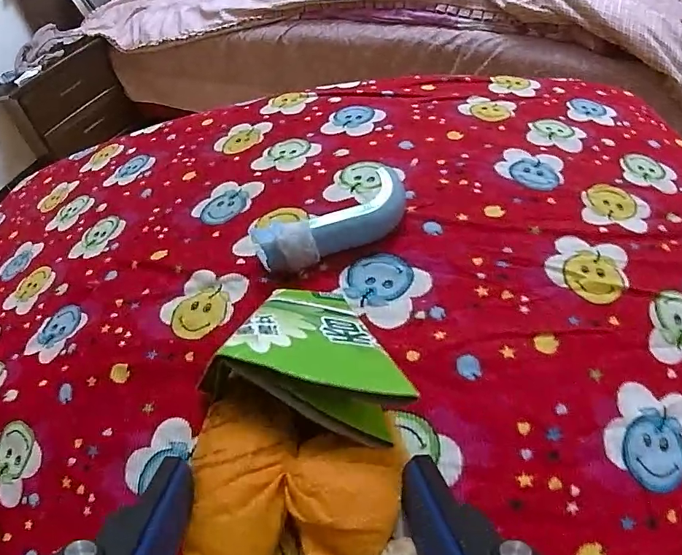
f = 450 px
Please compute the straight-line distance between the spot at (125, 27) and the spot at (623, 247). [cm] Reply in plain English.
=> Straight line: 184.2 cm.
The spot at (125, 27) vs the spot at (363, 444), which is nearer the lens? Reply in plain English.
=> Pretty sure it's the spot at (363, 444).
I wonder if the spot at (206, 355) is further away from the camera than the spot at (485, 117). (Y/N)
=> N
